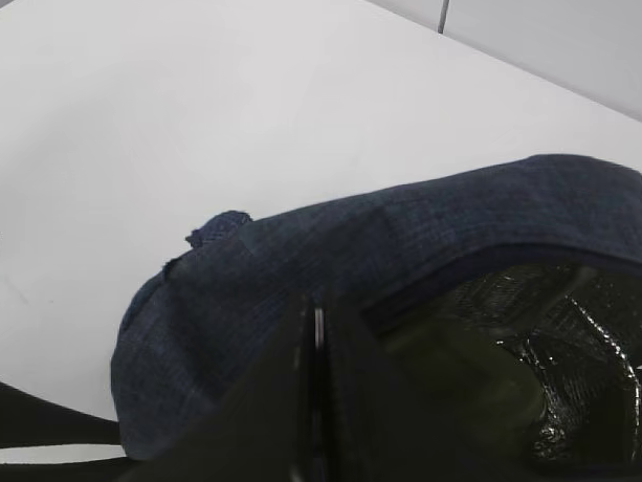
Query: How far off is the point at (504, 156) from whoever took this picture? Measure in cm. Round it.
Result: 42 centimeters
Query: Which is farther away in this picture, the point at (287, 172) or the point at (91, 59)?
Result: The point at (91, 59)
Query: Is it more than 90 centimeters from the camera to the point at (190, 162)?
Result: No
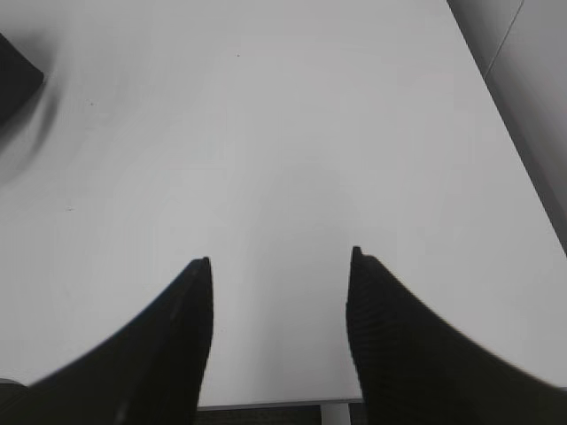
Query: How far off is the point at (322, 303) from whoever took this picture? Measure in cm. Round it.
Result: 34 centimeters
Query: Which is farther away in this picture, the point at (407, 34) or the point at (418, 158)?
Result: The point at (407, 34)
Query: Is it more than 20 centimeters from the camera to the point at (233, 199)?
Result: Yes
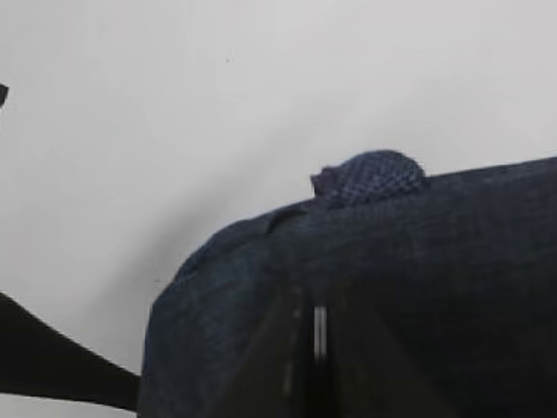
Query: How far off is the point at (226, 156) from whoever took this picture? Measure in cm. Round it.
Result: 39 centimeters
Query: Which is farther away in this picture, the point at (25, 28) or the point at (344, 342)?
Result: The point at (25, 28)
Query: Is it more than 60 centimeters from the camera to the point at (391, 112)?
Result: No
